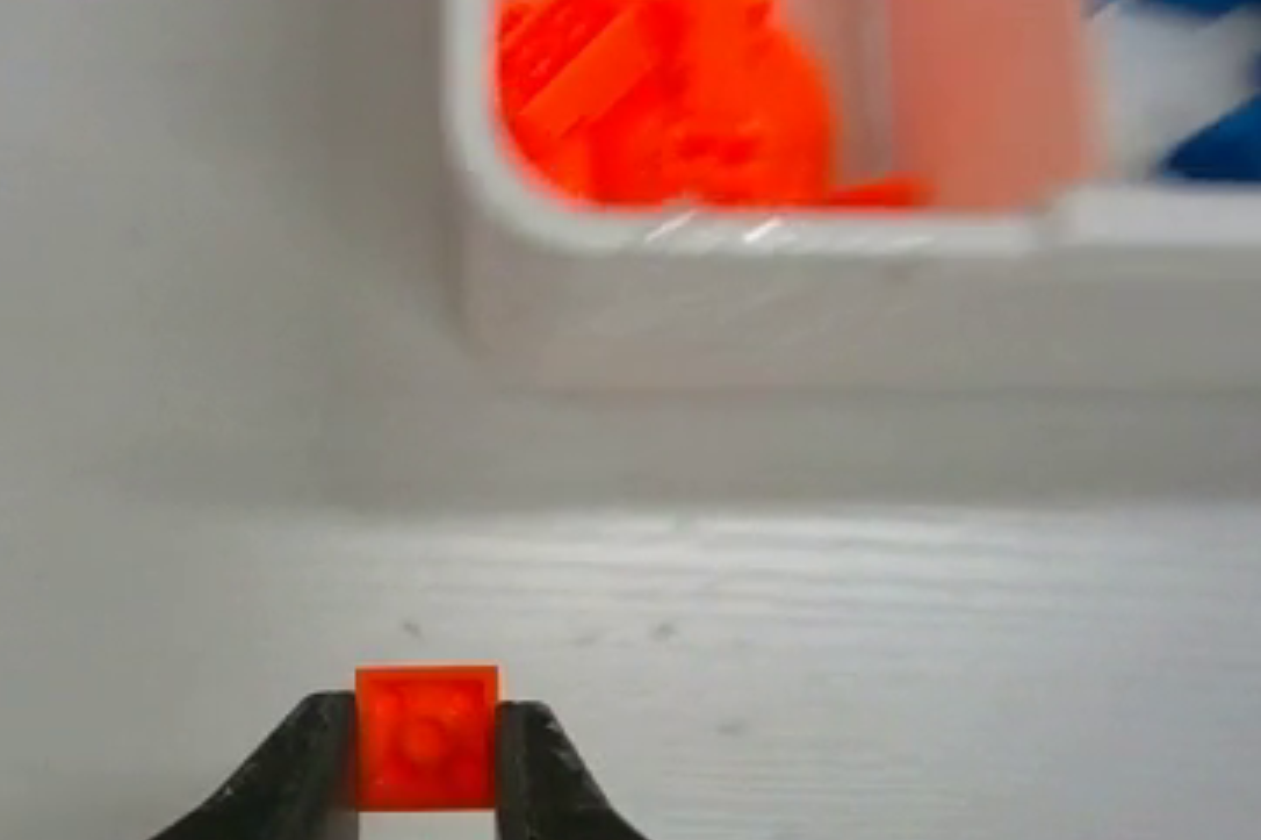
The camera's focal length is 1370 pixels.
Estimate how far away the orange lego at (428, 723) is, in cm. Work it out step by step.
Real size ≈ 1.5 cm
Edge pixels: (428, 667), (428, 810)
Size in pixels = 810 − 667 = 143 px
Distance = focal length × real size ÷ size in pixels = 1370 × 1.5 ÷ 143 = 14.4 cm
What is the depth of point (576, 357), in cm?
20.6
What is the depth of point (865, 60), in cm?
24.5
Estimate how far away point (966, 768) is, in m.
0.240
